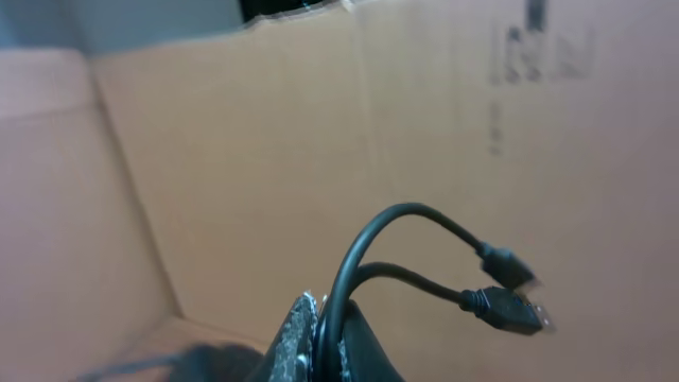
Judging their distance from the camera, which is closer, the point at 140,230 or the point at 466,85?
the point at 466,85

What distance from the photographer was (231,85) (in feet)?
2.133

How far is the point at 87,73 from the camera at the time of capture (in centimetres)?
87.5

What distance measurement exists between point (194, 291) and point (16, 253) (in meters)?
0.411

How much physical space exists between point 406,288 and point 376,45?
1.435 feet

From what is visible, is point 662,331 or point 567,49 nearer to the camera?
point 567,49

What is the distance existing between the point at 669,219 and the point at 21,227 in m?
1.169

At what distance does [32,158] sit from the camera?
77.2cm

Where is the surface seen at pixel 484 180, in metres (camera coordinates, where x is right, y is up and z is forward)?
(0.223, 0.012, 0.519)

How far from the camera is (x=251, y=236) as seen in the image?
792 mm

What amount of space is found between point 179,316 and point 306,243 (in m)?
0.641

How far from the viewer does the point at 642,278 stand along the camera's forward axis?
1.565 ft

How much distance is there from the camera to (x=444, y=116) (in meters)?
0.507

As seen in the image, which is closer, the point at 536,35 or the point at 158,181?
the point at 536,35

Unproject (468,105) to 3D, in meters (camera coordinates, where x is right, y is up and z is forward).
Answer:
(0.187, 0.118, 0.487)

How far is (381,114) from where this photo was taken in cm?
54.6

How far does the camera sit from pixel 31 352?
0.772 m
